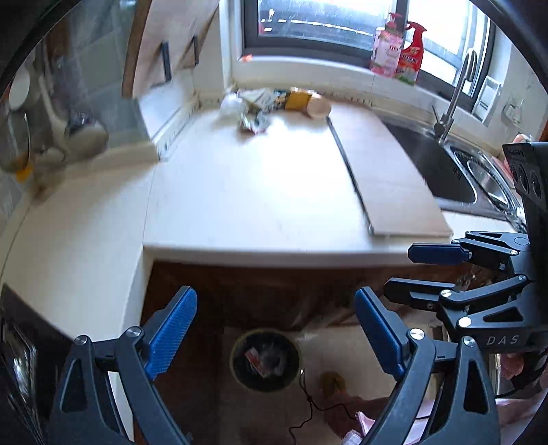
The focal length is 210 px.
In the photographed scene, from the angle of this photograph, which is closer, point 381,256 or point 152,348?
point 152,348

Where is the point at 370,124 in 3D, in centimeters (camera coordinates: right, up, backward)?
(24.5, 27.0, -43.9)

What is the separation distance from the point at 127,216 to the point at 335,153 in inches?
14.40

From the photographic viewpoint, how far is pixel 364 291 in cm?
10.3

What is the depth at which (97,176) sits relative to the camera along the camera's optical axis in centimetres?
33.0

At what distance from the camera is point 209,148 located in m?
0.359

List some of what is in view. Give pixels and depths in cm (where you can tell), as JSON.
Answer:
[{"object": "round trash bin", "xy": [265, 359], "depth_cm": 73.3}, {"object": "beige board", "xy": [387, 181], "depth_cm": 30.6}, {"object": "tipped yellow paper cup", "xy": [311, 104], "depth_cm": 41.7}, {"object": "faucet", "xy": [456, 92]}, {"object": "steel sink", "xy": [445, 171], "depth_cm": 45.4}]

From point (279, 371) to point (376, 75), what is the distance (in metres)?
1.121

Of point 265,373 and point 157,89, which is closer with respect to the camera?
point 157,89

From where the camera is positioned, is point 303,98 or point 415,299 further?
point 303,98

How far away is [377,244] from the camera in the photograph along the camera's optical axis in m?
0.246

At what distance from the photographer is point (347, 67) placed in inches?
19.17

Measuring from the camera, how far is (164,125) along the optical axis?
1.160 ft

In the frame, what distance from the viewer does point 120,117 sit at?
26.4cm

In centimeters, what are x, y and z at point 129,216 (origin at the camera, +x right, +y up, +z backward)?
(-21.6, 2.4, -26.5)

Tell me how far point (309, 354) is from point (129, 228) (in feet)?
2.775

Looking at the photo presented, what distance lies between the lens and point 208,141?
37.7 centimetres

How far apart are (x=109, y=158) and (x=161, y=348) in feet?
1.415
